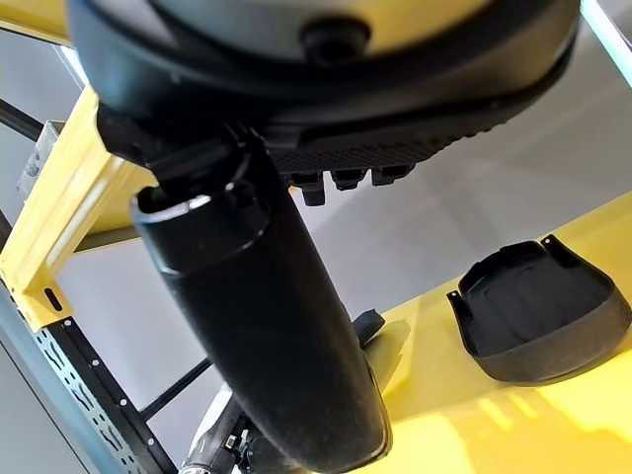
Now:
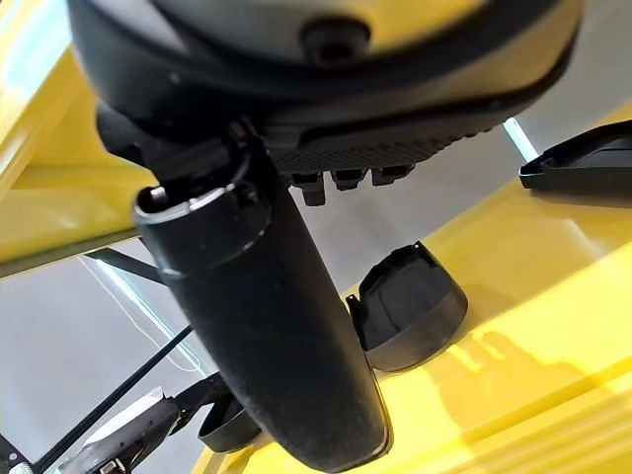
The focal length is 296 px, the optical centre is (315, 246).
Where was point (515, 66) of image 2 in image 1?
on the gripper
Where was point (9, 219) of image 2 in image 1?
hidden
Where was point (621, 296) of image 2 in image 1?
out of view
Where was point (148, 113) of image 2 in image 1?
on the gripper
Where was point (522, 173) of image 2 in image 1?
out of view
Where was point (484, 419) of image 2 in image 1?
out of view
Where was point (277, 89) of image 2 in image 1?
on the gripper
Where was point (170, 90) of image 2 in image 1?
on the gripper
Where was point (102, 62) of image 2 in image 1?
on the gripper
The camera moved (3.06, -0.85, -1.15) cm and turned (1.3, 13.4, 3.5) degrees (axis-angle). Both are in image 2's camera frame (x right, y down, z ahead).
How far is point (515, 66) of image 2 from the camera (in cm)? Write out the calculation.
In image 1: it moves with the camera, so can't triangulate
Depth by eye ≈ 4.8 cm
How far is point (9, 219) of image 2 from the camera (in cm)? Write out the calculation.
In image 1: hidden, so can't triangulate
Depth by eye ≈ 23.6 cm
